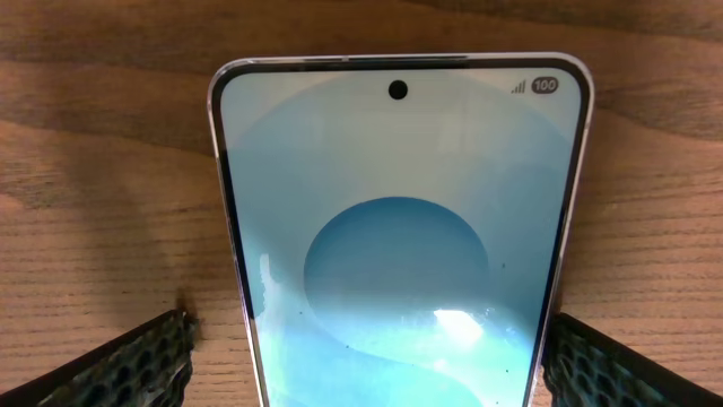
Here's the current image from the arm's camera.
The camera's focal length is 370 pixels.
If the end effector should aim straight at the phone located at x=400, y=157, what in-plane move is needed?
Options: right by 0.8 centimetres / down by 4.9 centimetres | right by 0.8 centimetres / up by 4.9 centimetres
Answer:
right by 0.8 centimetres / up by 4.9 centimetres
How far back from the lens is the phone located at x=400, y=157?
Options: 7.0 centimetres | 14.7 centimetres | 30.9 centimetres
Answer:
7.0 centimetres
